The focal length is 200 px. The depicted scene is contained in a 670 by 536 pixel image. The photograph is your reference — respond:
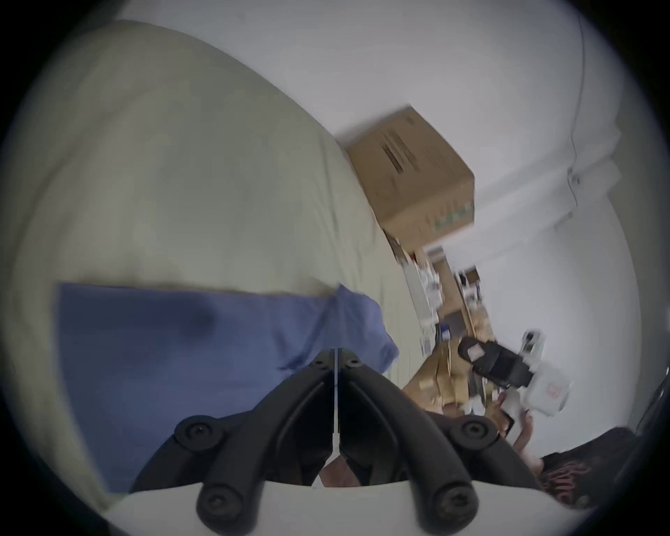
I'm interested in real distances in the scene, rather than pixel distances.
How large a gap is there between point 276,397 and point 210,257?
0.166 m

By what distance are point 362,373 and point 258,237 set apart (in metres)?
0.219

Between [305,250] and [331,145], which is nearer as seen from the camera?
[305,250]

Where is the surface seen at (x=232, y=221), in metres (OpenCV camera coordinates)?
(-0.125, -0.058, 0.217)

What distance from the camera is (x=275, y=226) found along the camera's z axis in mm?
283

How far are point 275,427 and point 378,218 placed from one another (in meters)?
0.972

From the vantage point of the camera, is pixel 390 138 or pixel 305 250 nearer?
pixel 305 250

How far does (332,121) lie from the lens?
0.869 metres

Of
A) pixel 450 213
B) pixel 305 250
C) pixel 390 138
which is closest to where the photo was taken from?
pixel 305 250

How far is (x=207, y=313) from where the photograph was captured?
0.152 m

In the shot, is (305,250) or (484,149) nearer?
(305,250)

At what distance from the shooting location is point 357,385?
7.3 cm

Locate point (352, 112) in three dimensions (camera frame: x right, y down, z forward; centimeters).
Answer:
(9.2, -82.2, 83.0)

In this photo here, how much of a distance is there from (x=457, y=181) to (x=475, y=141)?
0.750m

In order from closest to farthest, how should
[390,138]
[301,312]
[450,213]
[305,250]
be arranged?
[301,312]
[305,250]
[450,213]
[390,138]

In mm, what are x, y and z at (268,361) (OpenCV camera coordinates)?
(-71, 99, 189)

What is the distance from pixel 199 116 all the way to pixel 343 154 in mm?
928

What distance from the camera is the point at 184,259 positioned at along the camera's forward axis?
5.94 inches

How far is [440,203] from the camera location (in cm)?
77.6

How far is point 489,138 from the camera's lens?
96.4cm

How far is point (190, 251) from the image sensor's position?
159 mm

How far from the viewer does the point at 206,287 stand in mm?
163

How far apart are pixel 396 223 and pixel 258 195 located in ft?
2.427
